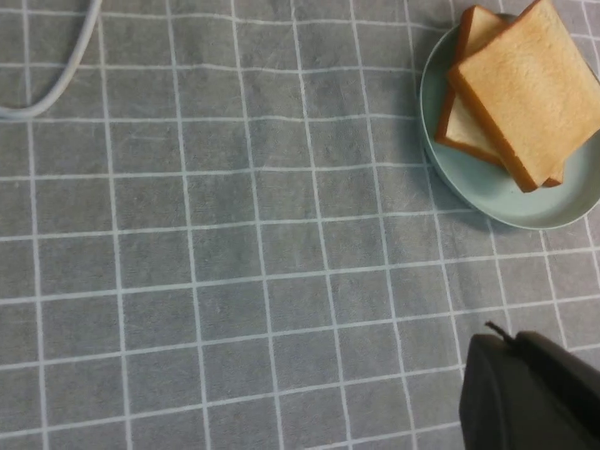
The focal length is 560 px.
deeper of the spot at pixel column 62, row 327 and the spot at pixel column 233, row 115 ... the spot at pixel column 233, row 115
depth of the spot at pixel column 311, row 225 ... 41.2 cm
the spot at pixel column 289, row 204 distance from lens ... 41.0 cm
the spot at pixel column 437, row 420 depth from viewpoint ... 41.3 cm
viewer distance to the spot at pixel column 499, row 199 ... 44.2 cm
